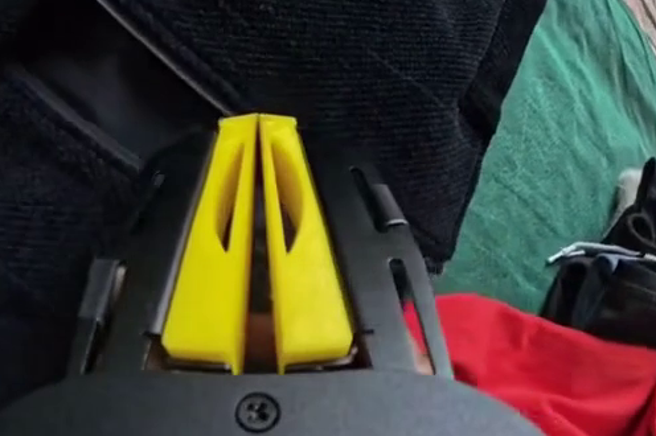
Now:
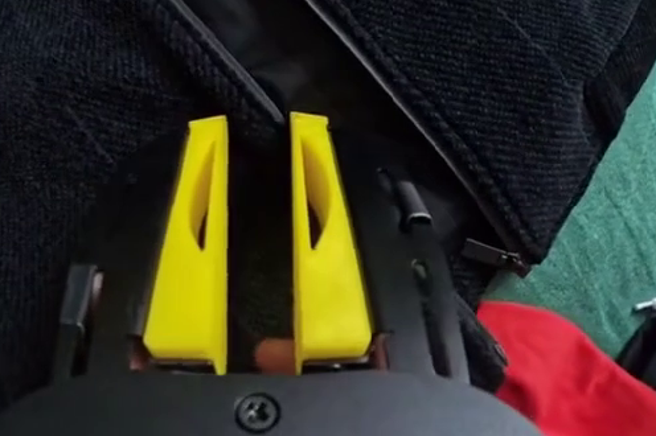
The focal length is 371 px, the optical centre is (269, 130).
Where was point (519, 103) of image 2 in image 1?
[399, 135]
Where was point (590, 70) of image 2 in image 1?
[461, 85]
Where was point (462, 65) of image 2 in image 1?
[342, 113]
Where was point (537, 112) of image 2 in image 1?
[417, 138]
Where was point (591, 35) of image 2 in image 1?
[459, 51]
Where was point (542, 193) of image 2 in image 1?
[436, 204]
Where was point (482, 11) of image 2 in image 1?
[353, 57]
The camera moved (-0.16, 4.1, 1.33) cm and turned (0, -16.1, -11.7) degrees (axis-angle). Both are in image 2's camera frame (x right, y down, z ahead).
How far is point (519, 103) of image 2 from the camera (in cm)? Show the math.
In image 1: (399, 135)
Lens distortion: too large to triangulate
Depth ≈ 18.3 cm
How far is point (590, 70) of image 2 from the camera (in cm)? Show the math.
In image 1: (461, 85)
Lens distortion: too large to triangulate
Depth ≈ 18.5 cm
